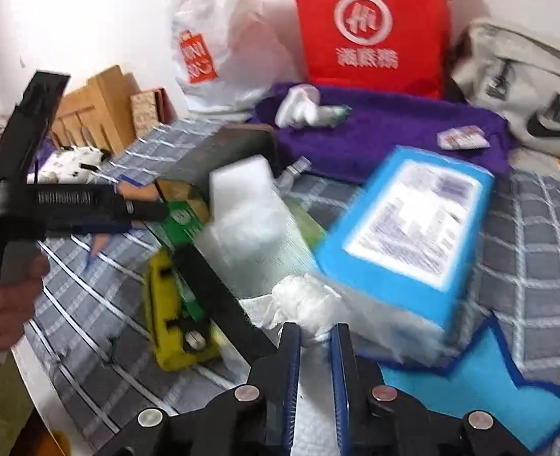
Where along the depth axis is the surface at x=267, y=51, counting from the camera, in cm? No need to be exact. Roughly 48 cm.
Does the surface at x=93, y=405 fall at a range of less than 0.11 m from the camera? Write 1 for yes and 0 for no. 0
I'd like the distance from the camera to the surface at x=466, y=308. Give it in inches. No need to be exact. Around 8 in.
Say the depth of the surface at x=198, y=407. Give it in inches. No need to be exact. 7 in from the camera.
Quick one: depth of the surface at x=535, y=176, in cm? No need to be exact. Around 28 cm.
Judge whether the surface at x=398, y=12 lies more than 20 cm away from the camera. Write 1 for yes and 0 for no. 1
